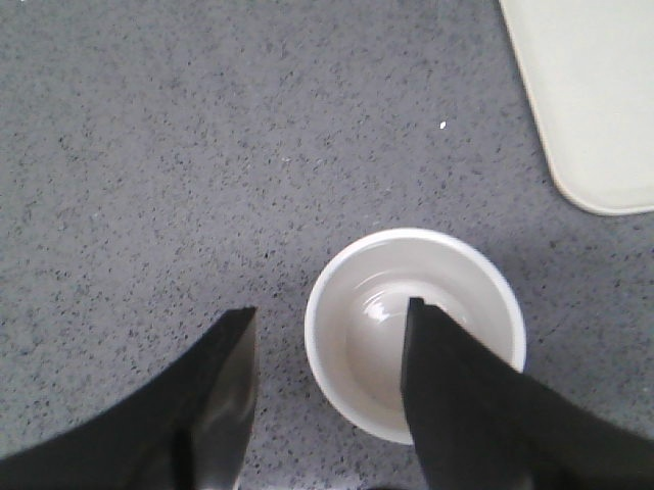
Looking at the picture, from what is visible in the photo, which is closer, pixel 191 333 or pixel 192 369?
pixel 192 369

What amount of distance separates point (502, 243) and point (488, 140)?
7.4 cm

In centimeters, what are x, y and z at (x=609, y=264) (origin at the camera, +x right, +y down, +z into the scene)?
(16.9, 2.6, 30.4)

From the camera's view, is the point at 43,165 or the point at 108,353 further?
the point at 43,165

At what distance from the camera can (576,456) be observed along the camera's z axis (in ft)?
0.20

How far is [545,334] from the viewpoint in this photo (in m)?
0.29

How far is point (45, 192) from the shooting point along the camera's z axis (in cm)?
37.6

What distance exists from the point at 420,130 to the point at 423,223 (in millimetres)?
70

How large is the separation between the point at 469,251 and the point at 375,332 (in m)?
0.10

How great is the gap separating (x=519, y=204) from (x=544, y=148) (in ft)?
0.13

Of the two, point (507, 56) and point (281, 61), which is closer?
point (507, 56)

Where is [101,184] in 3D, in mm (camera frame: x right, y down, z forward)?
(-167, -28, 372)

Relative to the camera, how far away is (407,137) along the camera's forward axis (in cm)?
35.3

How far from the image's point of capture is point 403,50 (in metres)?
0.38

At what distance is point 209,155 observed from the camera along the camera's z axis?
0.37 meters

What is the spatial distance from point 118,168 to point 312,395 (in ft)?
0.72

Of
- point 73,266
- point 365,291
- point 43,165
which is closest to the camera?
point 365,291

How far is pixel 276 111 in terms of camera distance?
37.5 centimetres

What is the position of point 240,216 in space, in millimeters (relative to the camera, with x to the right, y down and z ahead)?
(-61, -4, 348)

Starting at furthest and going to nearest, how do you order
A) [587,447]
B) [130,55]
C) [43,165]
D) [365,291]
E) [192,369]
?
[130,55] > [43,165] > [365,291] > [192,369] > [587,447]

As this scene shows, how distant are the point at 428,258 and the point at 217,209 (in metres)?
0.16

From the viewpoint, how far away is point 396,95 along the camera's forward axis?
0.37 m

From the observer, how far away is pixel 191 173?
0.37 m
